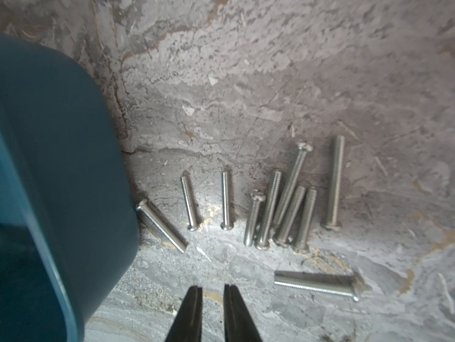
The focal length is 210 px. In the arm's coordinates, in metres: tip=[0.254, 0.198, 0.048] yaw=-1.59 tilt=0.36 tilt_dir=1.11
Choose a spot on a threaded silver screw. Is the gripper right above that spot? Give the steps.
Threaded silver screw: pixel (262, 245)
Going straight down, the gripper lands at: (236, 245)
Gap right in the picture ≈ 0.016 m
Gap up in the picture ≈ 0.008 m
Picture right, in the arm's axes = (cos(yaw), sin(yaw)) = (cos(-1.59), sin(-1.59)) = (-0.019, -1.000)
Picture up, in the arm's axes = (-sin(yaw), cos(yaw)) = (1.000, -0.019)
Move = gap right × picture right + gap up × picture up = 0.016 × (-0.019, -1.000) + 0.008 × (1.000, -0.019) = (0.008, -0.016) m
New position = tip + move = (0.254, 0.198) + (0.008, -0.016) = (0.262, 0.182) m
Length of the move = √(0.008² + (-0.016)²) = 0.018 m
Lined up (within 0.02 m)? 0.018 < 0.02, so yes
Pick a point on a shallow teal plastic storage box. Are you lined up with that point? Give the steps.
Shallow teal plastic storage box: pixel (33, 225)
Going straight down, the gripper lands at: (236, 245)
Gap right in the picture ≈ -0.067 m
Gap up in the picture ≈ 0.036 m
Picture right, in the arm's axes = (cos(yaw), sin(yaw)) = (cos(-1.59), sin(-1.59)) = (-0.019, -1.000)
Picture up, in the arm's axes = (-sin(yaw), cos(yaw)) = (1.000, -0.019)
Move = gap right × picture right + gap up × picture up = -0.067 × (-0.019, -1.000) + 0.036 × (1.000, -0.019) = (0.037, 0.066) m
New position = tip + move = (0.254, 0.198) + (0.037, 0.066) = (0.291, 0.264) m
Length of the move = √(0.037² + 0.066²) = 0.076 m
Lined up (within 0.02 m)? 0.076 ≥ 0.02, so no
